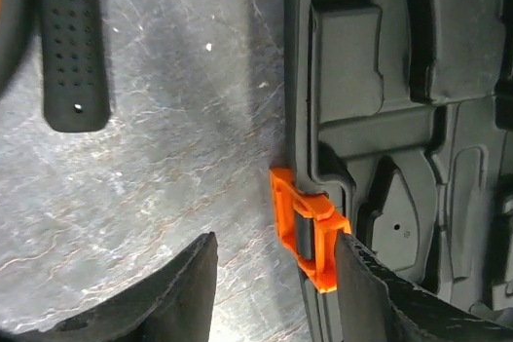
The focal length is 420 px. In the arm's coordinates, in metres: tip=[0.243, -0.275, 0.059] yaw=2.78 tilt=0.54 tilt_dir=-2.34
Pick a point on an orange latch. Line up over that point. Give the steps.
Orange latch: at (308, 227)
Where the gripper would land: (251, 193)
Error right in the picture ≈ 0.017 m
Error up in the picture ≈ -0.002 m
Picture right, in the arm's axes = (cos(yaw), sin(yaw)) = (cos(2.78), sin(2.78)) = (-0.935, 0.354)
Picture up, in the arm's axes = (-sin(yaw), cos(yaw)) = (-0.354, -0.935)
Move = error right × picture right + error up × picture up = 0.017 × (-0.935, 0.354) + (-0.002) × (-0.354, -0.935) = (-0.015, 0.008) m
Goal = tip + move = (0.243, -0.275) + (-0.015, 0.008) = (0.228, -0.267) m
Length of the move = √((-0.015)² + 0.008²) = 0.017 m
Lined up before the move (within 0.02 m)? 0.017 < 0.02, so yes
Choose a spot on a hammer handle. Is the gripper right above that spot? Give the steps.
Hammer handle: at (71, 44)
Where the gripper would land: (251, 193)
Error right in the picture ≈ -0.062 m
Error up in the picture ≈ 0.067 m
Picture right, in the arm's axes = (cos(yaw), sin(yaw)) = (cos(2.78), sin(2.78)) = (-0.935, 0.354)
Picture up, in the arm's axes = (-sin(yaw), cos(yaw)) = (-0.354, -0.935)
Move = error right × picture right + error up × picture up = -0.062 × (-0.935, 0.354) + 0.067 × (-0.354, -0.935) = (0.034, -0.085) m
Goal = tip + move = (0.243, -0.275) + (0.034, -0.085) = (0.277, -0.360) m
Length of the move = √(0.034² + (-0.085)²) = 0.092 m
Lined up (within 0.02 m)? 0.092 ≥ 0.02, so no
